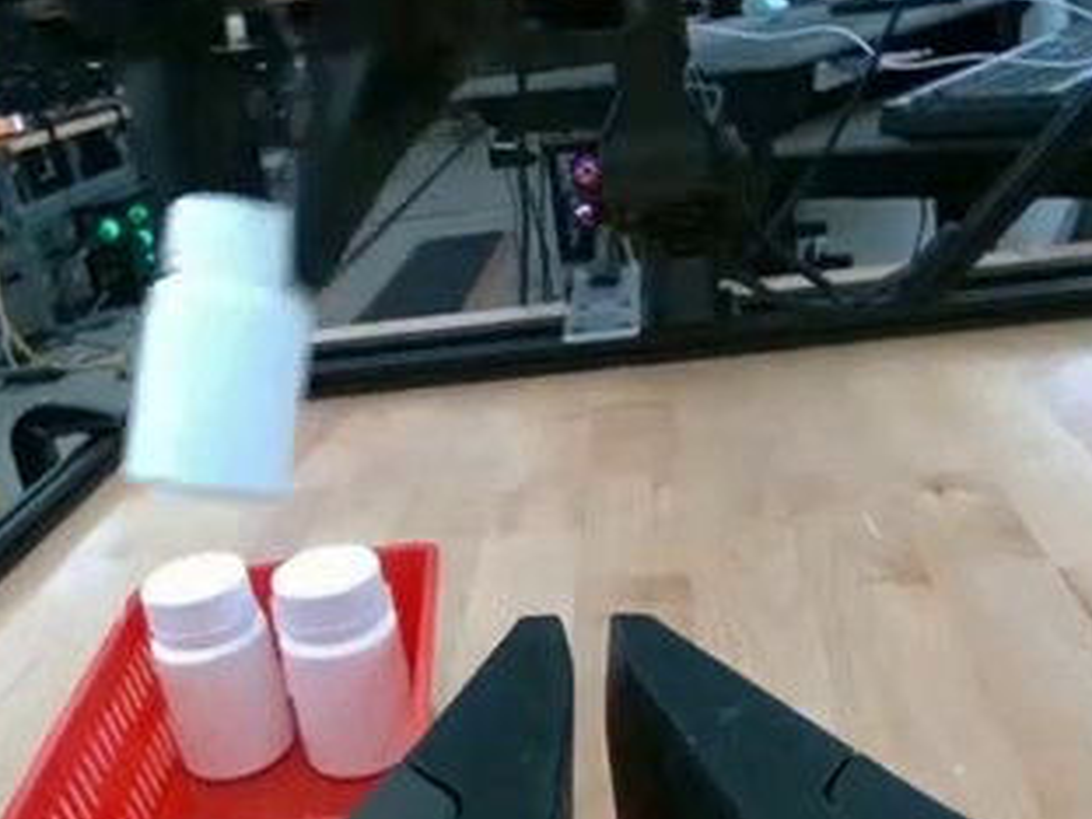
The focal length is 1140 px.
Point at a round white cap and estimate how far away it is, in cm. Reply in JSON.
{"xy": [334, 596], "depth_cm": 35.8}
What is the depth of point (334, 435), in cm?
70.0
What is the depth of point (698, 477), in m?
0.562
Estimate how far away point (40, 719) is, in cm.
44.8
